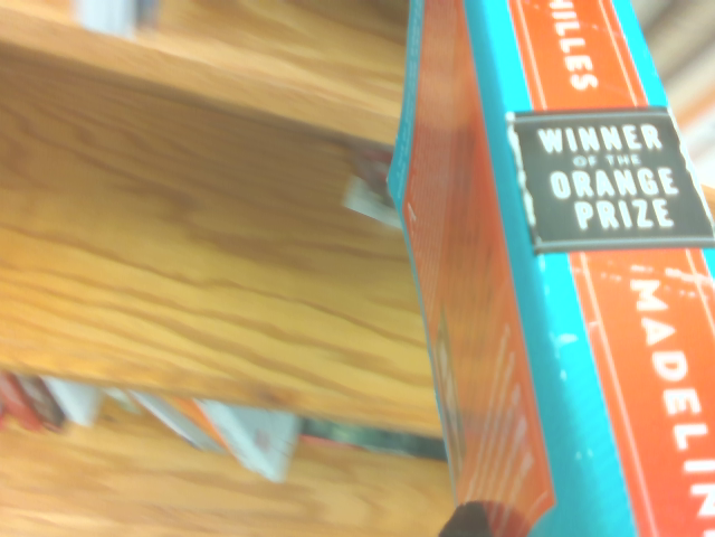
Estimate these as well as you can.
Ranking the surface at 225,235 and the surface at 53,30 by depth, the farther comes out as the surface at 225,235.
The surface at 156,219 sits 57 cm from the camera.
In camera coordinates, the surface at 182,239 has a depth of 57 cm.
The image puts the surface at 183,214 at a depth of 58 cm.
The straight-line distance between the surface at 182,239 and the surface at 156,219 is 3 cm.
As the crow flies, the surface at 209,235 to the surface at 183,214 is 3 cm.
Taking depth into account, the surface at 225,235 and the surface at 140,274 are 8 cm apart.
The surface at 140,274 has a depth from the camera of 54 cm.
